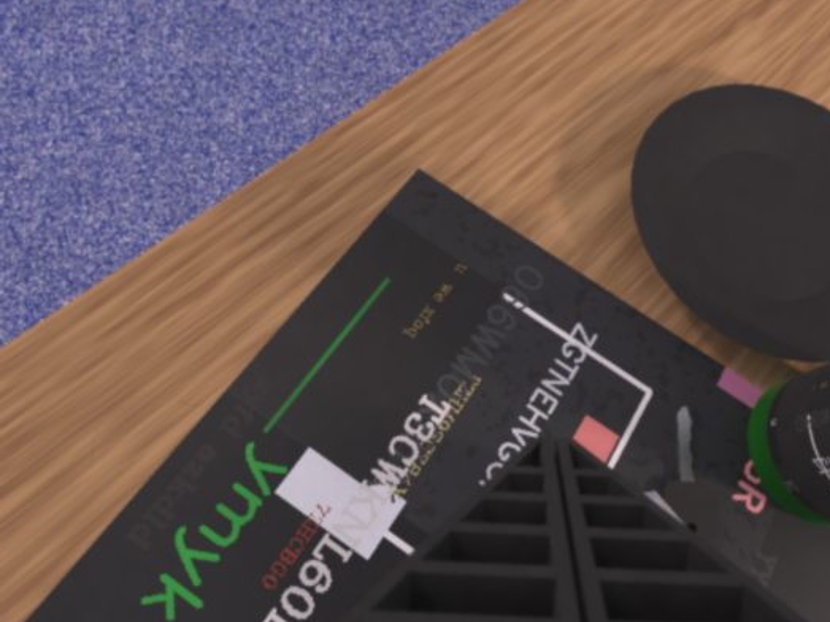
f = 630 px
Estimate how far from the lens the key is. Answer in centimetres.
24.4
Estimate how far from the lens the plate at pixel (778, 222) is. Answer in centimetres.
30.1
Estimate how far from the lens point (440, 511) is. Answer in centimetres.
23.1
Estimate how far from the lens point (646, 429) is. Answer in centimetres.
25.5
From the hand camera, give the plate's vertical offset from the gripper centerline. Answer in centimetres.
2.4 up
